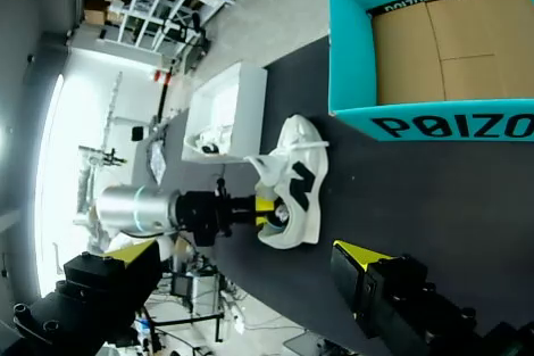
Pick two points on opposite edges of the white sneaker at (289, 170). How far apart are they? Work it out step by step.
True size ~ 25.7 cm
Endpoints: (282, 126), (301, 243)
Size in the image = sqrt((301 - 282)**2 + (243 - 126)**2) = 119 px
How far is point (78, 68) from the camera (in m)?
3.892
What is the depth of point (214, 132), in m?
0.774
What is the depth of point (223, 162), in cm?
81.4
